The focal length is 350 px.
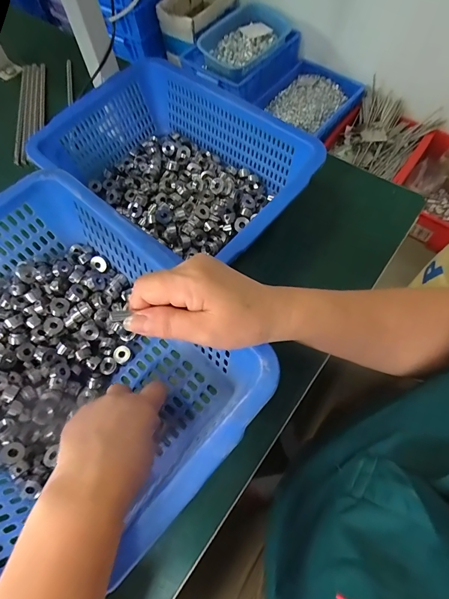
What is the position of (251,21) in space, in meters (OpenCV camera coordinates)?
(0.122, -1.268, 1.608)

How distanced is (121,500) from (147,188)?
357 millimetres

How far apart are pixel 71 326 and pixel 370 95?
1681mm

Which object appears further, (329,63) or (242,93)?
(329,63)

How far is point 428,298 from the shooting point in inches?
13.28

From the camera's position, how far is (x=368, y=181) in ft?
1.707

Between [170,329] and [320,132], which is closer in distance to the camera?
[170,329]

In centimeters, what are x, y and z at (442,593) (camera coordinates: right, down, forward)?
(9.5, 12.9, 15.4)

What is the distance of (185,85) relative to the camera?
0.485 metres

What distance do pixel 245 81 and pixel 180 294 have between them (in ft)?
4.804

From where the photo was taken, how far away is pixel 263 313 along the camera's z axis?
26.1 cm

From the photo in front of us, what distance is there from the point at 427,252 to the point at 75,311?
1.371m

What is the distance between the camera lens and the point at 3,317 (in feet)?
1.246

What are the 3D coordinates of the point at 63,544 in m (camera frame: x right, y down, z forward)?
(-0.098, 0.149, 0.215)

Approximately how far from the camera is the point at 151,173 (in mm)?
480

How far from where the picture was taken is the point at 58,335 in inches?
15.55

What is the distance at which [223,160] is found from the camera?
52.4 centimetres

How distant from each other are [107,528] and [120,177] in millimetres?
431

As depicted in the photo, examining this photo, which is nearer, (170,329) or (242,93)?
(170,329)

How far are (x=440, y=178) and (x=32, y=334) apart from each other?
63.99 inches

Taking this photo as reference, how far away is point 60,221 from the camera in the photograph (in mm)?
437

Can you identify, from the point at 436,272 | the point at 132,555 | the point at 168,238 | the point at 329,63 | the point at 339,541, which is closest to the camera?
the point at 339,541

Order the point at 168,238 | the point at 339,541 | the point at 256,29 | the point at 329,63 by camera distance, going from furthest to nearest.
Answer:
the point at 329,63 → the point at 256,29 → the point at 168,238 → the point at 339,541
